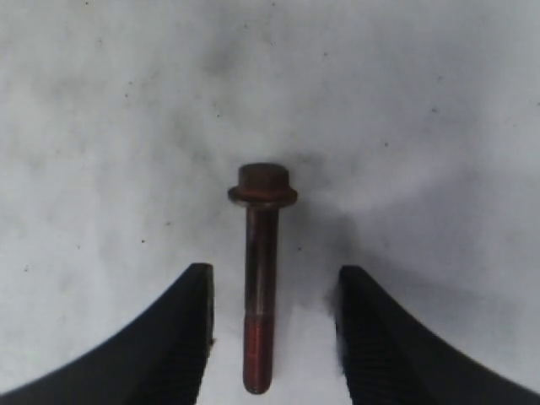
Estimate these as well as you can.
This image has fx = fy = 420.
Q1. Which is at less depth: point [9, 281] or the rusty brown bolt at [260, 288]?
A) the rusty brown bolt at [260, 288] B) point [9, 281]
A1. A) the rusty brown bolt at [260, 288]

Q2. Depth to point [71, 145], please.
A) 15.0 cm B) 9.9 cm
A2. A) 15.0 cm

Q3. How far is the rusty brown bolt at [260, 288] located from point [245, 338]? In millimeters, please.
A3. 21 mm

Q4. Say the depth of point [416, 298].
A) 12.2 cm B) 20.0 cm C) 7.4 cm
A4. A) 12.2 cm

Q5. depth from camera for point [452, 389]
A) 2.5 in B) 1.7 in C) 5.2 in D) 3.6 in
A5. A) 2.5 in

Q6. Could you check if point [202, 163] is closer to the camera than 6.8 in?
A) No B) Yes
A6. B) Yes

